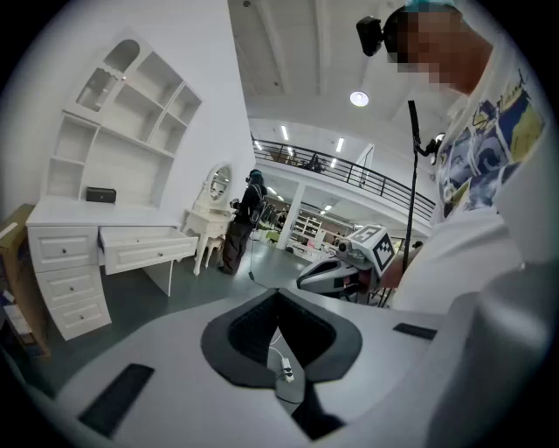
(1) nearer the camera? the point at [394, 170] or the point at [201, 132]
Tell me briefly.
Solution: Should be the point at [201, 132].
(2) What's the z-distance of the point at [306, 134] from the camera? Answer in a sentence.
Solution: It's roughly 4.42 m from the lens.
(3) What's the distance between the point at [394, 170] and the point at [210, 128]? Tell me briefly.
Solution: 5.89 m
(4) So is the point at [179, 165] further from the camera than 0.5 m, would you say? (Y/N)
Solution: Y
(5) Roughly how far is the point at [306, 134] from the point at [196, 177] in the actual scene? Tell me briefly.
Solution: Around 4.65 m.
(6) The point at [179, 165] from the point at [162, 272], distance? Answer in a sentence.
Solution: They're about 1.11 m apart.
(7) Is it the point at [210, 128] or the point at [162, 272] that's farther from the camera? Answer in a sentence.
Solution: The point at [210, 128] is further away.
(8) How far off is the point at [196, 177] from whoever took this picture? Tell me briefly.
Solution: About 1.46 m from the camera.
